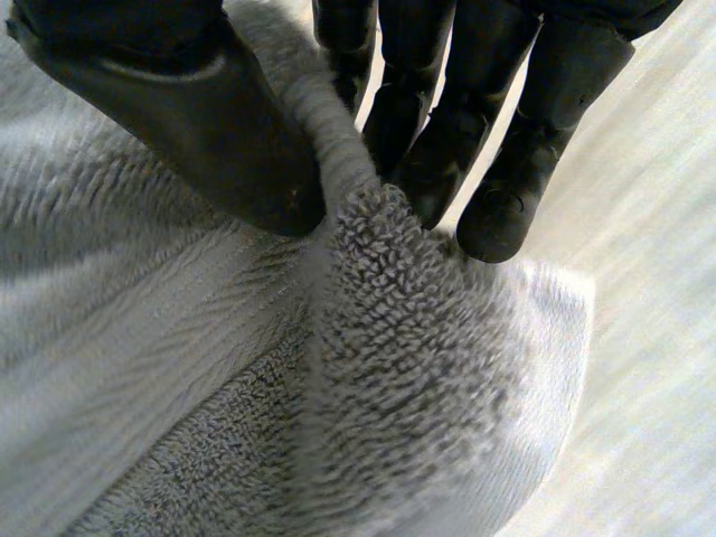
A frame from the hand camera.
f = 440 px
The distance from the surface at <688, 376> to the surface at <677, 429> is 5.4 centimetres.
The camera sees the surface at <643, 364> at a depth of 45.8 centimetres.
The distance separating the surface at <585, 274> and the surface at <643, 364> is roughly 10.9 centimetres.
The distance of the surface at <661, 206> from the surface at <596, 208> is about 6.2 centimetres.
The estimated depth of the surface at <596, 208> from the camera is 50.2 centimetres.
The camera sees the surface at <688, 376> at a depth of 44.0 centimetres.
Along the camera's viewing axis, the surface at <661, 206> is 47.4 centimetres out.
